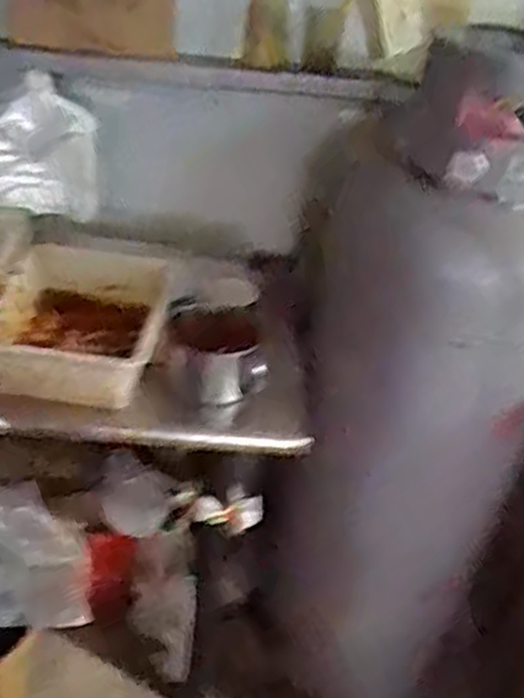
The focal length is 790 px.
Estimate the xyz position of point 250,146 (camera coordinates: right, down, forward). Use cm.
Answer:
(-2.1, -32.9, 132.3)

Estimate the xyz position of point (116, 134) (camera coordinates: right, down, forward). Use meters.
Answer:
(-0.226, -0.329, 1.232)

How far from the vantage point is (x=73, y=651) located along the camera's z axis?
1351mm

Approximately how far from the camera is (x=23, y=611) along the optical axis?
1229 millimetres

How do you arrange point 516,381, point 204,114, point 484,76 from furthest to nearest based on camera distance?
point 204,114 → point 516,381 → point 484,76

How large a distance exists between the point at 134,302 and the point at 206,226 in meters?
0.195

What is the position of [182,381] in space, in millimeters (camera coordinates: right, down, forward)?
(-105, 44, 1034)

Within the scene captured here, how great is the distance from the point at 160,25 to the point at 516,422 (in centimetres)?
88.3

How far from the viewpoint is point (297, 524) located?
1399 mm

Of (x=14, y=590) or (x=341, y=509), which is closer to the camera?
(x=14, y=590)

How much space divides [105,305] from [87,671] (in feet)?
2.175

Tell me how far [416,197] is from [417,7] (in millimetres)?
296

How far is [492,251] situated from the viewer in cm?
108.8

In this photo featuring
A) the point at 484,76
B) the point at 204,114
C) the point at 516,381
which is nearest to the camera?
the point at 484,76

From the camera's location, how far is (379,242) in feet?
4.095

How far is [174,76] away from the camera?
1228 millimetres

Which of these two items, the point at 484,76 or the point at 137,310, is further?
the point at 137,310

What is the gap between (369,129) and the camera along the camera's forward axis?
1305mm

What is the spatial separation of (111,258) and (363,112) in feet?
1.508

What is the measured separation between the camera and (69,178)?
1.265 m

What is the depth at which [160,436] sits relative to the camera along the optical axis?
3.343ft

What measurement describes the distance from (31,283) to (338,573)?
720 mm

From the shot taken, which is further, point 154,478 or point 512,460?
point 154,478
